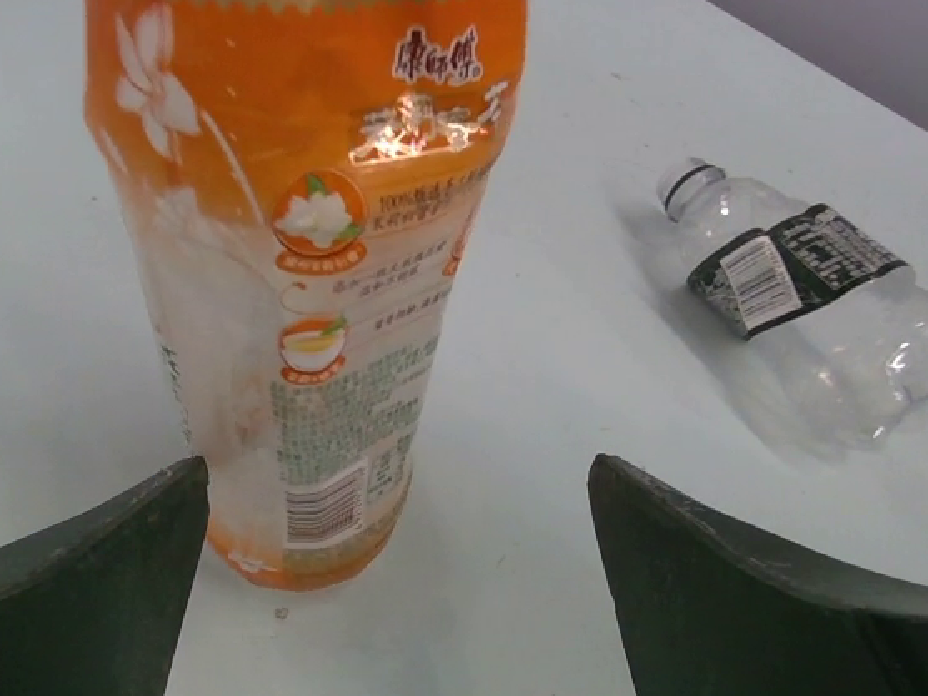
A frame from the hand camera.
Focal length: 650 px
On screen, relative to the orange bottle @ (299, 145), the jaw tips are lower.
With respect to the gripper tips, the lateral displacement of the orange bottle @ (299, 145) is 1.1 cm to the left.
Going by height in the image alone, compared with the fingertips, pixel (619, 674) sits lower.
